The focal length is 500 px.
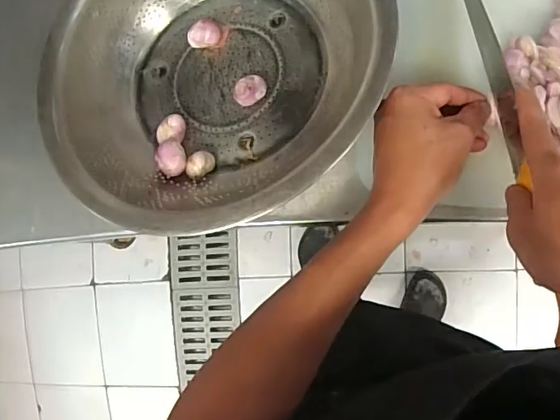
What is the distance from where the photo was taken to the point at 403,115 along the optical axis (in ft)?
1.120

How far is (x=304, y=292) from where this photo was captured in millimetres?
329

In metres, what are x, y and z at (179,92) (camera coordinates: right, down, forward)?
(-0.099, -0.113, 0.463)

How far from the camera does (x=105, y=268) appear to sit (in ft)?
4.544

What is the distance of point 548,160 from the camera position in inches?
10.75

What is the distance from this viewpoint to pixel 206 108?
458mm

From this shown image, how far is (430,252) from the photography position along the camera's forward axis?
121.9 cm

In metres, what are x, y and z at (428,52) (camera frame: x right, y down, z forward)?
(0.123, -0.145, 0.417)

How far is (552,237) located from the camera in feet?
0.820

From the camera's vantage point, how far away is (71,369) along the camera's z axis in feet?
4.498

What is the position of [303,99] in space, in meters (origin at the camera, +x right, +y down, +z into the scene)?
(0.017, -0.099, 0.441)

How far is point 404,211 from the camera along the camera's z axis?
326mm
